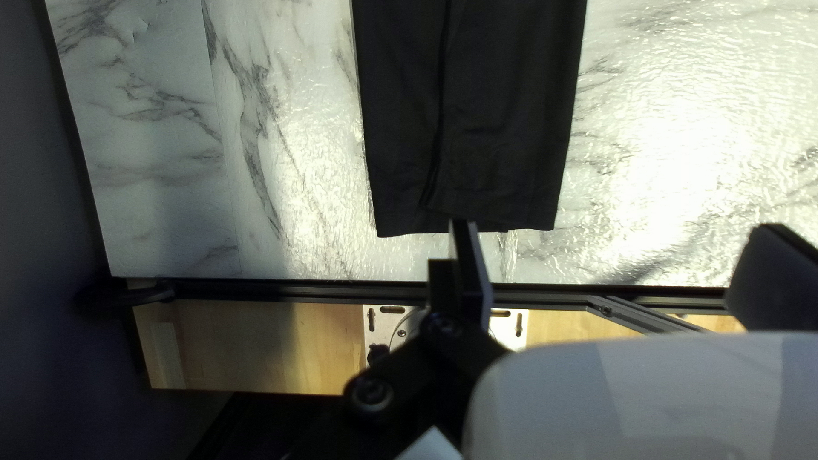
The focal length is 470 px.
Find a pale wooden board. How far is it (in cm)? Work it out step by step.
Position in the image: (268, 347)
Opposite edges: (141, 343), (362, 350)
Size in the image = sqrt((362 - 141)^2 + (350 - 343)^2) = 221 px
Physical size ≈ 28.0 cm
Distance from the camera = focal length * physical size / size in the image = 470 * 28.0 / 221 = 59.5 cm
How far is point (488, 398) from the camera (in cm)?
7.7
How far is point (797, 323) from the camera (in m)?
0.12
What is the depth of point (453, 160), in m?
0.46
